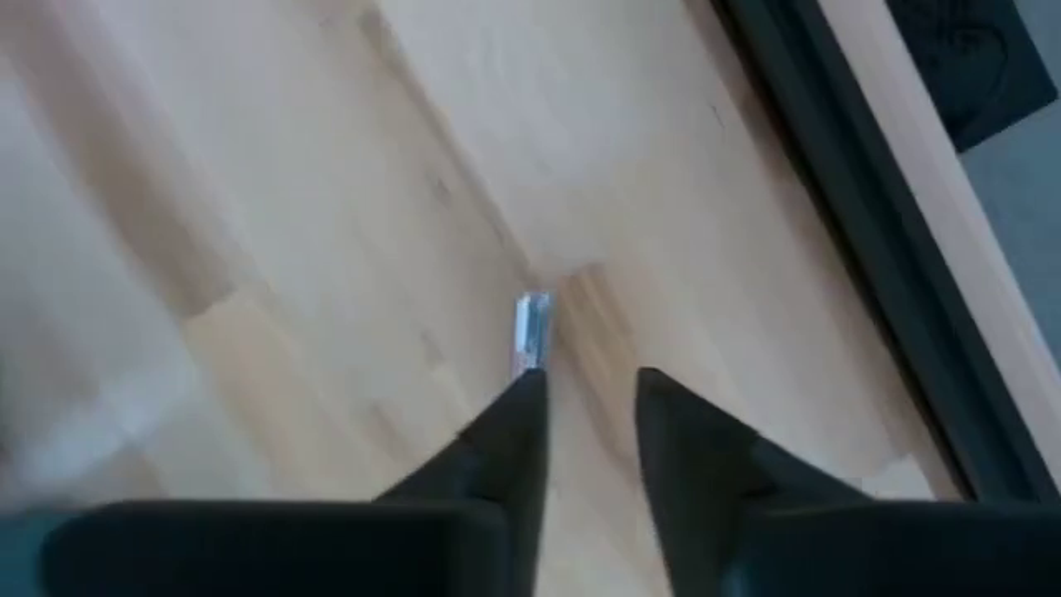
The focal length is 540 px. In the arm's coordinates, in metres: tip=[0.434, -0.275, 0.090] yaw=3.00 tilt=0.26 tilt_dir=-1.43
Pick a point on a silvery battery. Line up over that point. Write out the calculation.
Silvery battery: at (531, 329)
Spot straight below the gripper: (583, 330)
Gap right in the image ≈ -0.018 m
Gap up in the image ≈ 0.000 m
Image right, in the arm's axes = (cos(yaw), sin(yaw)) = (cos(3.00), sin(3.00)) = (-0.990, 0.141)
Image up, in the arm's axes = (-sin(yaw), cos(yaw)) = (-0.141, -0.990)
Move = gap right * image right + gap up * image up = -0.018 * (-0.990, 0.141) + 0.000 * (-0.141, -0.990) = (0.018, -0.003) m
New position = tip + move = (0.434, -0.275) + (0.018, -0.003) = (0.452, -0.278) m
Distance to move = sqrt(0.018^2 + (-0.003)^2) = 0.018 m
Lined up to begin with (within 0.02 m)? 0.018 < 0.02, so yes
